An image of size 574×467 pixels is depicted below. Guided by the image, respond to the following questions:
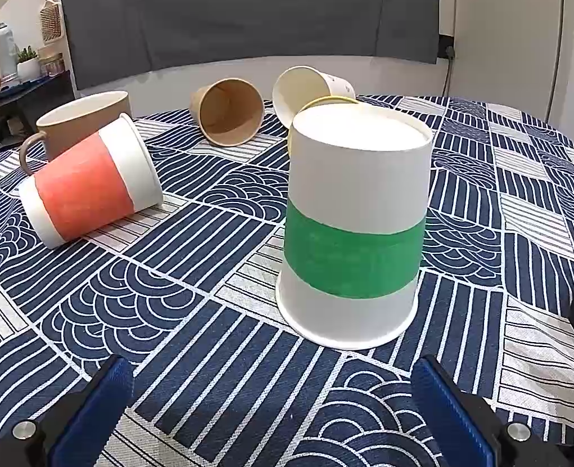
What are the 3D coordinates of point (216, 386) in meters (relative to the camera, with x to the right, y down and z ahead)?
(-0.029, 0.064, 0.133)

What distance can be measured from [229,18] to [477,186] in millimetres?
849

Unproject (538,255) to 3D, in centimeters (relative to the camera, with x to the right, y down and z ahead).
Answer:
(18.4, 1.2, 20.3)

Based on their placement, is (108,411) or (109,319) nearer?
(108,411)

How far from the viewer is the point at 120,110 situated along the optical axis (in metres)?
0.286

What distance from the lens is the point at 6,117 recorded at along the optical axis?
2.060 feet

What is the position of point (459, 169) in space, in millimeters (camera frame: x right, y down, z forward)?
(174, -67, 316)

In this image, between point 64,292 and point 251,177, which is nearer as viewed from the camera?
point 64,292

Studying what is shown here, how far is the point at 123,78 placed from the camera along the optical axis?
857 millimetres

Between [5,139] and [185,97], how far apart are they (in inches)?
21.10

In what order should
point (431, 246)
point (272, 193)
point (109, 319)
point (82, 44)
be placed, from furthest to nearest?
point (82, 44)
point (272, 193)
point (431, 246)
point (109, 319)

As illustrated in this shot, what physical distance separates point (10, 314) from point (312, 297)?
180mm

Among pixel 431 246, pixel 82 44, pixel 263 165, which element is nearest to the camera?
pixel 431 246

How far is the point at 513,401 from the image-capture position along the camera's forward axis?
0.120 m

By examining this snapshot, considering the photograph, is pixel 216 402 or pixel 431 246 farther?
pixel 431 246

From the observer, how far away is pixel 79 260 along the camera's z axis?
0.654 feet

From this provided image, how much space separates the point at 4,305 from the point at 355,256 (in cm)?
20.9

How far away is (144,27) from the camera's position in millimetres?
788

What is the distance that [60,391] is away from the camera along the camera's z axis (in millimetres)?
123

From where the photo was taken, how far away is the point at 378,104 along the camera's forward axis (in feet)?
1.606

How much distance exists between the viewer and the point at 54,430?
58 millimetres

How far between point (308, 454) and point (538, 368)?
125 millimetres

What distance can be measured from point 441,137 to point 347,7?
746 millimetres
